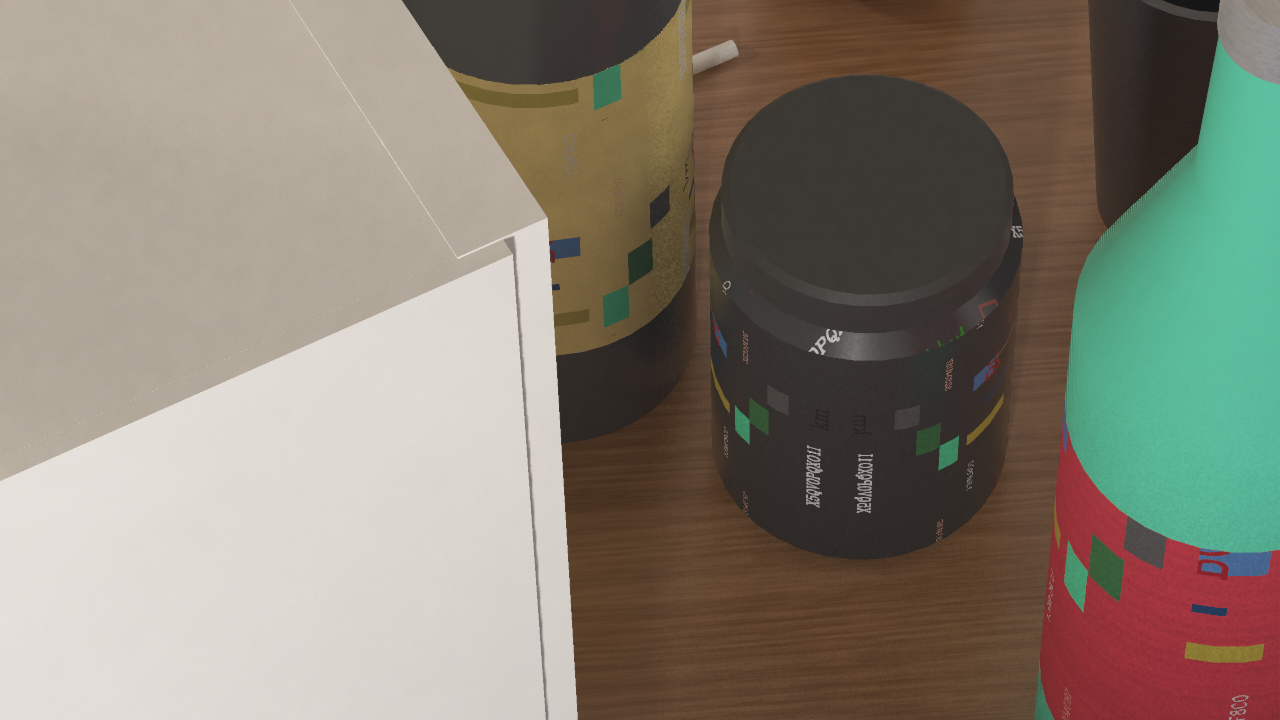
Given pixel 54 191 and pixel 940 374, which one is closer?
pixel 54 191

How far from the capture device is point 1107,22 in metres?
1.167

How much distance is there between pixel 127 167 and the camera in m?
0.759

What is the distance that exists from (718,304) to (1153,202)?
18.2 cm

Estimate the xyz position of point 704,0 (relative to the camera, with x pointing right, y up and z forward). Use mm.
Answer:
(18, 101, 1296)

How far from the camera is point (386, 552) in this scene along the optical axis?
795mm

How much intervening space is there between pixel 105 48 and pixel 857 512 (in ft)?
1.389

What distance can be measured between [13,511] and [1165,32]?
489mm

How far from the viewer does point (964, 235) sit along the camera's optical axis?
1104 mm

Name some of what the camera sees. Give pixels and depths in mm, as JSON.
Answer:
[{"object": "jar", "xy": [863, 316], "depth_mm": 1098}]

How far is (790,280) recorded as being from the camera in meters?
1.098

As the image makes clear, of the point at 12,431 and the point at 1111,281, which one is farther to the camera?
the point at 1111,281

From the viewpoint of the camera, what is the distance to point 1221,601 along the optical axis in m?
1.023

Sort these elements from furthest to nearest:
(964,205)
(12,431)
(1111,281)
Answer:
1. (964,205)
2. (1111,281)
3. (12,431)

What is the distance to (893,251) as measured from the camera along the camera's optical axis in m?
1.101

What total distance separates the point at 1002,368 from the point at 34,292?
0.443m

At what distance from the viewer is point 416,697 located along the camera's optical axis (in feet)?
2.746

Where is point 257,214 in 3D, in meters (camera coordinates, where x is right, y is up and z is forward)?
(-0.063, 0.024, 0.753)
